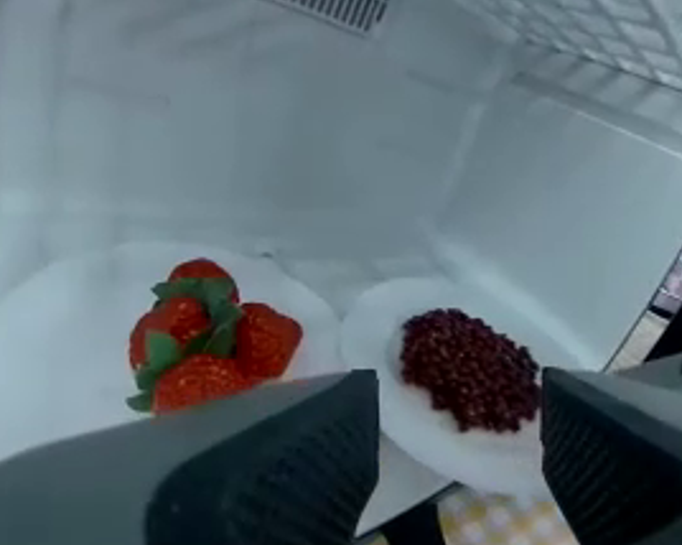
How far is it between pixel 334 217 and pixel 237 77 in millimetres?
133

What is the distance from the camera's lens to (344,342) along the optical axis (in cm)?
19.7

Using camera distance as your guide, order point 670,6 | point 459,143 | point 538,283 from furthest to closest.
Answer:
point 459,143
point 538,283
point 670,6

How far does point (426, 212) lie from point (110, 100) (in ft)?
0.864

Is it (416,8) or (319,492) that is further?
(416,8)

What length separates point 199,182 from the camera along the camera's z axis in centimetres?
25.0

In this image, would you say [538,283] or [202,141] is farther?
[538,283]

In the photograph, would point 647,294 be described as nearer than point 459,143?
Yes

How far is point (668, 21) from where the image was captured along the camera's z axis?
0.313ft

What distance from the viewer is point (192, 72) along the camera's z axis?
0.207m

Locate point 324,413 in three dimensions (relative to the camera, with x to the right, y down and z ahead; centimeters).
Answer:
(-0.4, 3.2, 9.1)

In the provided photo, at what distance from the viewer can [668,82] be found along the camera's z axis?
0.537 feet

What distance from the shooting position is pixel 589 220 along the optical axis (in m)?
0.238

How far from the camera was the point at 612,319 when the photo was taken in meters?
0.234

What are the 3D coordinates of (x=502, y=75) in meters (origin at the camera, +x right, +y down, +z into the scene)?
(0.135, -0.170, 0.282)

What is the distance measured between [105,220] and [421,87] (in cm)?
23.6

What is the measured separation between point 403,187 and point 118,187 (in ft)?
0.703

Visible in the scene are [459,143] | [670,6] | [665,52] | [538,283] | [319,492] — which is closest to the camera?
[319,492]

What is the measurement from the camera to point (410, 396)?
0.191 m

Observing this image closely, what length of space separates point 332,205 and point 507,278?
6.17 inches

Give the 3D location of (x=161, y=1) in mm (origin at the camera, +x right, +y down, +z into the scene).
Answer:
(-105, -135, 176)

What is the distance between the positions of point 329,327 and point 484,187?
20.0cm

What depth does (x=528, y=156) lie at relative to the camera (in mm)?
275
